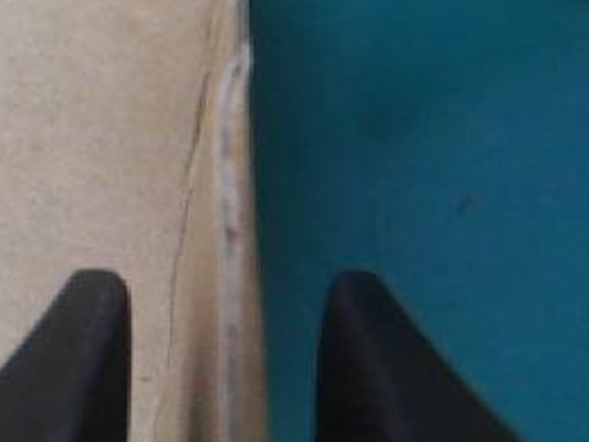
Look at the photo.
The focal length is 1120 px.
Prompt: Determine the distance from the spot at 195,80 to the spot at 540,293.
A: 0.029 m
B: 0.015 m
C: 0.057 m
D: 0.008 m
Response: C

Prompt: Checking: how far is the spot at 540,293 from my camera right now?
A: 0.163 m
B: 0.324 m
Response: A

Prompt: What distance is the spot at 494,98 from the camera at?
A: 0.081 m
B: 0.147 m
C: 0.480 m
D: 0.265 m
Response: B

